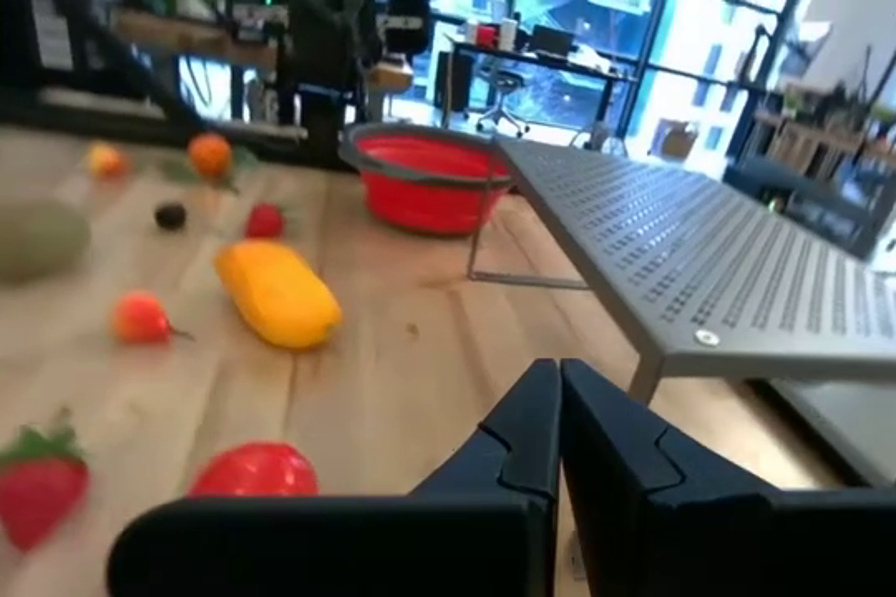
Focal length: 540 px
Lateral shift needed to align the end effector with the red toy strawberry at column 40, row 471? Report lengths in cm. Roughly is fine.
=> 21 cm left to line up with the red toy strawberry at column 40, row 471.
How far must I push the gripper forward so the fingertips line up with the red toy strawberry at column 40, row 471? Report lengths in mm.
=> 85 mm along the approach axis.
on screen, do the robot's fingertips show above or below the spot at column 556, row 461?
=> In the photo, the robot's fingertips are above the spot at column 556, row 461.
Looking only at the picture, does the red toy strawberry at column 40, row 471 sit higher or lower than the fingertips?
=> The red toy strawberry at column 40, row 471 is lower in the picture.
